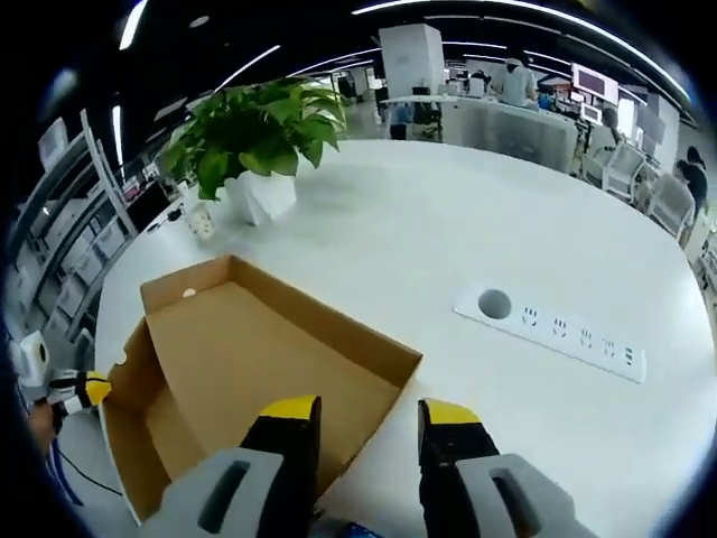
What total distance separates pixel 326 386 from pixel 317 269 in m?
0.18

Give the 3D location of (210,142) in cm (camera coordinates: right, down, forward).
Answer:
(-27.1, -24.7, 27.3)

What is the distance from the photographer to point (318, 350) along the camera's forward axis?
0.753 feet

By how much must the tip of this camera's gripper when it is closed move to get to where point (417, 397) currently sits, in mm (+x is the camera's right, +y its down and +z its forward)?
(31, 43, 68)

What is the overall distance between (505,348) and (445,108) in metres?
2.91

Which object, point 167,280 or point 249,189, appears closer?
point 167,280

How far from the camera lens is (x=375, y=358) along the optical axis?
0.665 ft

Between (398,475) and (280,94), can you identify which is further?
(280,94)

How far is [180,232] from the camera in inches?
22.67

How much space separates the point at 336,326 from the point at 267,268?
0.20 metres

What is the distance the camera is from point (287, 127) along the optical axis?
0.30 m

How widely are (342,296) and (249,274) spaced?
129 mm

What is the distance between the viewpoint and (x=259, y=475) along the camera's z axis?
4.4 cm

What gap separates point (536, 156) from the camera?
1.813 feet

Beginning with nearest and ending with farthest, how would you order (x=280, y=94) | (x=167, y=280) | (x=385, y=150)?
(x=167, y=280) < (x=280, y=94) < (x=385, y=150)

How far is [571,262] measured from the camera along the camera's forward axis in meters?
0.26

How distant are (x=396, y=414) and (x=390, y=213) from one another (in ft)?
1.04

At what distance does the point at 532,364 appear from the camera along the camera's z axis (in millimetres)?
189

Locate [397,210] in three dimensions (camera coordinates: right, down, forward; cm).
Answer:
(4.7, -13.9, 39.9)

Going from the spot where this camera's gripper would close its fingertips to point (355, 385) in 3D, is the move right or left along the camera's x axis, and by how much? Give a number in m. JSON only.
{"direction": "left", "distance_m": 0.024}

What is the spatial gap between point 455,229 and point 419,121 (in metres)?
4.26

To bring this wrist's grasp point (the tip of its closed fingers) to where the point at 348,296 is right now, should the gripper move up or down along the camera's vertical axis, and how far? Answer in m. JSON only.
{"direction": "up", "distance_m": 0.046}

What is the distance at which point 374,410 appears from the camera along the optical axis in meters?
0.18

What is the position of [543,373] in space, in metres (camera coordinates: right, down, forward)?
(0.174, 0.085, 0.180)

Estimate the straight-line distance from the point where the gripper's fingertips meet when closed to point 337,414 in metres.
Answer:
0.08

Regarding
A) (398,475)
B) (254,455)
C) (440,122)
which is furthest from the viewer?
(440,122)

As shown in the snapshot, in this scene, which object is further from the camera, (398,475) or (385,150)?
(385,150)
